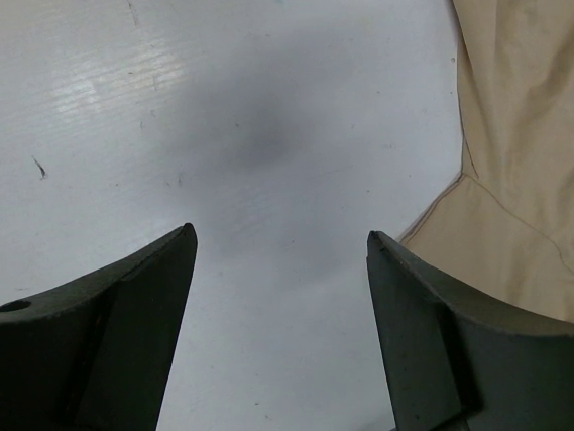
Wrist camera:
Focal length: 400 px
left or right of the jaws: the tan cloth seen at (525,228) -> right
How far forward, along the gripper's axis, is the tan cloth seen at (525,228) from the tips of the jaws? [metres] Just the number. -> 0.106
